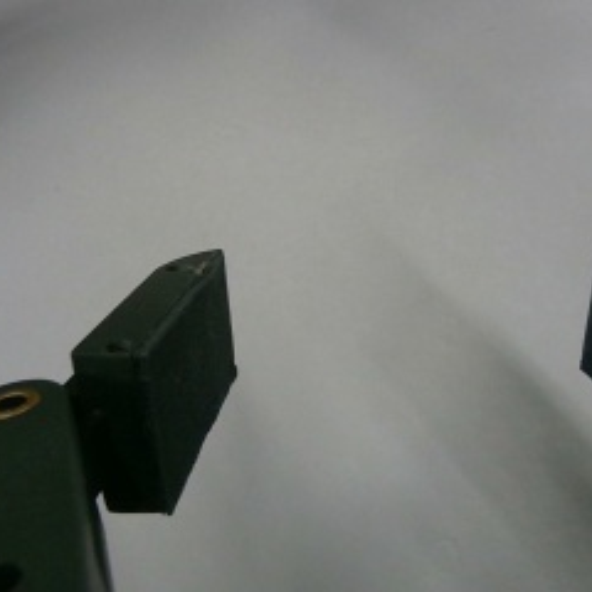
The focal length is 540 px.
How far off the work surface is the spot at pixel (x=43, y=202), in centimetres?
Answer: 0.0 cm
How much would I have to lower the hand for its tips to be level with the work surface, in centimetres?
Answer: 3.2 cm
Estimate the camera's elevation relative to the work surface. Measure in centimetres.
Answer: 13.4 cm
